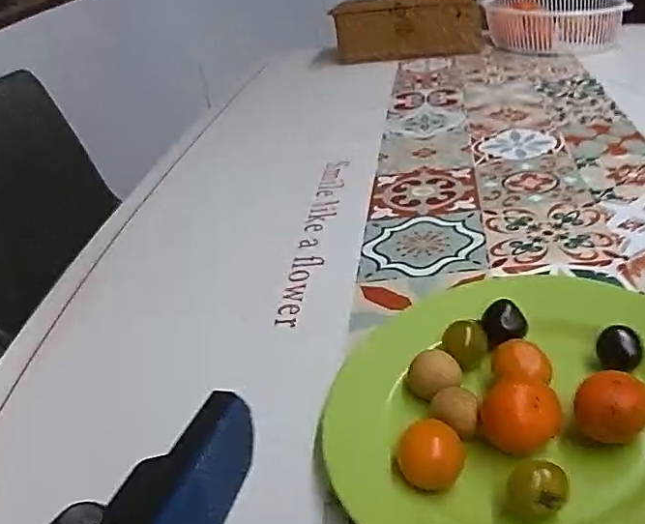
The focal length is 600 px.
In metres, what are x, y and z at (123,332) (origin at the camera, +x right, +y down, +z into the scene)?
(-0.155, 0.053, 0.440)

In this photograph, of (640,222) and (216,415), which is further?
(640,222)

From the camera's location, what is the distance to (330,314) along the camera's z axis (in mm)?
407

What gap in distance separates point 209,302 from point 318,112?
16.16 inches

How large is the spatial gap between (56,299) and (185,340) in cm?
16.8

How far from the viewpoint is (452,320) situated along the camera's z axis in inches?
13.77

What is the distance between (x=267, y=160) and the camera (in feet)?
2.20

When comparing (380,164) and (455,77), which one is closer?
(380,164)

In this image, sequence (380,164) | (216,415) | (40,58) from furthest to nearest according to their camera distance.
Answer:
1. (40,58)
2. (380,164)
3. (216,415)

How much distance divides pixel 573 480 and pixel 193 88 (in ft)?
6.06

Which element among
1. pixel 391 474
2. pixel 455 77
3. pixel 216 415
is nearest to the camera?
pixel 216 415

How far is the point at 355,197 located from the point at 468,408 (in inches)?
11.92

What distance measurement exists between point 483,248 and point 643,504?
248 mm

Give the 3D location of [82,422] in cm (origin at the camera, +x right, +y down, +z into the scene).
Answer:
(-16.3, 10.4, 36.4)

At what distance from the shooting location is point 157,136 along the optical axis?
1.63 m

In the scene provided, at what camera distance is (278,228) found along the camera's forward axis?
528 mm

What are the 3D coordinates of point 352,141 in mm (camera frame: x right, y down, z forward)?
(32, -137, 671)

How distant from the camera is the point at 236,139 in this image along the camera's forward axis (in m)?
0.75

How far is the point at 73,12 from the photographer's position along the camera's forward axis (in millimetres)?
1240

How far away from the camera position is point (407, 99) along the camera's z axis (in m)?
0.77

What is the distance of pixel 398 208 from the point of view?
51.7 cm

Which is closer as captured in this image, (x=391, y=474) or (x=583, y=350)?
(x=391, y=474)

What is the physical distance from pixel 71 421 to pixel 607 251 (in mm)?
398
